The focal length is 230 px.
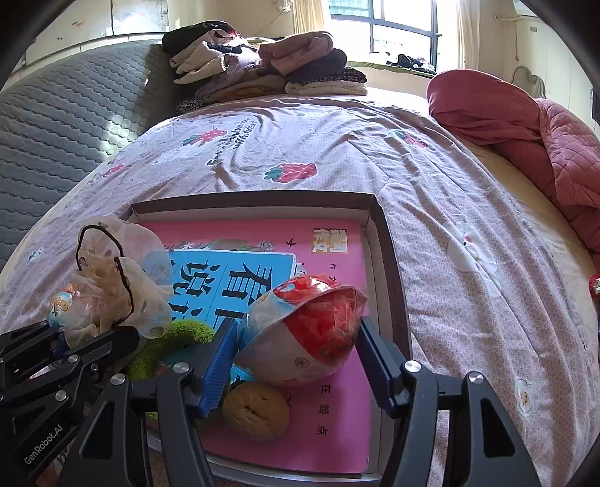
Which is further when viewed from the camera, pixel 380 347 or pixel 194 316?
pixel 194 316

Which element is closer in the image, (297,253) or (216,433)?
(216,433)

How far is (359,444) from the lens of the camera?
0.09m

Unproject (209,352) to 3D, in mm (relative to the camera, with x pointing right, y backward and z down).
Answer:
(-37, -86, 38)

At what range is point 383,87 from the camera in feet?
6.20

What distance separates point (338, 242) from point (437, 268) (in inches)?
3.74

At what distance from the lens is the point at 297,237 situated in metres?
0.21

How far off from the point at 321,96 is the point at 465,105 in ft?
2.05

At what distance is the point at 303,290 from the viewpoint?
0.10m

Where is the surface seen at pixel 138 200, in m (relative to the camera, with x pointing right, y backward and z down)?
(-0.249, -0.290, -0.097)

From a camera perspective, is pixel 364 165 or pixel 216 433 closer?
pixel 216 433

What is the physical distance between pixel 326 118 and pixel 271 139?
0.17 m

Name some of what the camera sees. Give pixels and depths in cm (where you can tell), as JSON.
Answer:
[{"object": "walnut", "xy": [257, 410], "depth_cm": 9.1}, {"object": "scrunchie", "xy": [116, 284], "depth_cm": 10.3}, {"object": "grey padded headboard", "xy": [56, 124]}]

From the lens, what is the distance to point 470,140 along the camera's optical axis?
0.44 m

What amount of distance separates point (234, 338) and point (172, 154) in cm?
46.6

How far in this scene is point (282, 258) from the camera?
19.7cm

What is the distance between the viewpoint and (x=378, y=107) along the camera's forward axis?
54.2 cm

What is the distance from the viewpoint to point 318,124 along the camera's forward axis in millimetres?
437
